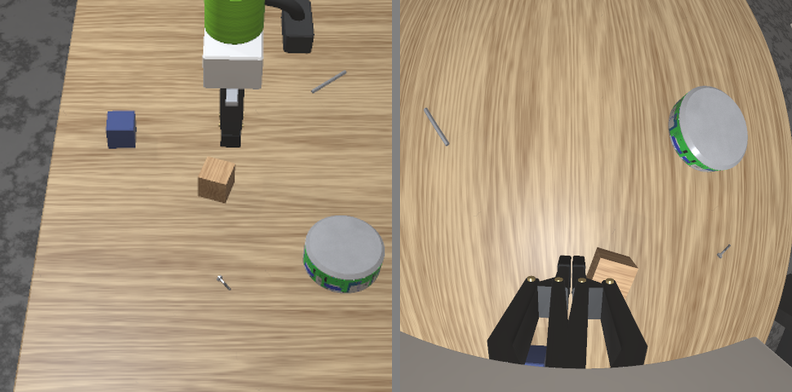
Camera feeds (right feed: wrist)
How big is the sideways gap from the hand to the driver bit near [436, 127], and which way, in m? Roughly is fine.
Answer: 0.15 metres left
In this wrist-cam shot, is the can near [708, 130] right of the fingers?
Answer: yes
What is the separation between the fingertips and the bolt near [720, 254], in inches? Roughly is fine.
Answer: ~7 inches
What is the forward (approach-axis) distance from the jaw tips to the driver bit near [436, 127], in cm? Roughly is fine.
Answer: ~4 centimetres
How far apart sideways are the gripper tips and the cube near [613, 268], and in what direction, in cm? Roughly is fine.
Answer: 3 centimetres right
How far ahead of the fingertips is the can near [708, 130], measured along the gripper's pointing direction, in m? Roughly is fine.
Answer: ~0.01 metres
